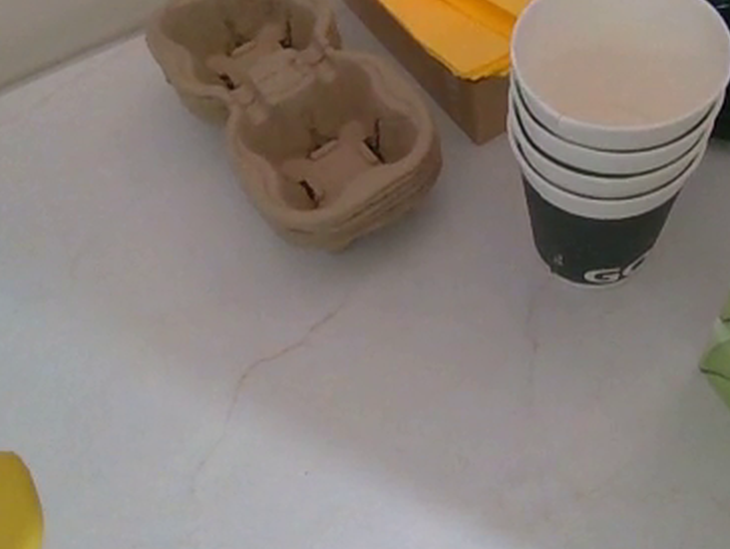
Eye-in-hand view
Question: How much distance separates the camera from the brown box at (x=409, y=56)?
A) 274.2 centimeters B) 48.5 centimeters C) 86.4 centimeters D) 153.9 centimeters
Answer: B) 48.5 centimeters

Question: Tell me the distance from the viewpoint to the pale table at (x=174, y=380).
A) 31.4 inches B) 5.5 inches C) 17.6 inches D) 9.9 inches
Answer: C) 17.6 inches

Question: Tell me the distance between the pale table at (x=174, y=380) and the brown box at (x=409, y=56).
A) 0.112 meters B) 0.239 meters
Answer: B) 0.239 meters

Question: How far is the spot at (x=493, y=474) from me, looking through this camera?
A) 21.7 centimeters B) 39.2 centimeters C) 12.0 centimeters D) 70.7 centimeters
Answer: B) 39.2 centimeters

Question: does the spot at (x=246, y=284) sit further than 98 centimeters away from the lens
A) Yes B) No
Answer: B) No

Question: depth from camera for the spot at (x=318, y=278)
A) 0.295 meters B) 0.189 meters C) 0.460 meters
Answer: C) 0.460 meters

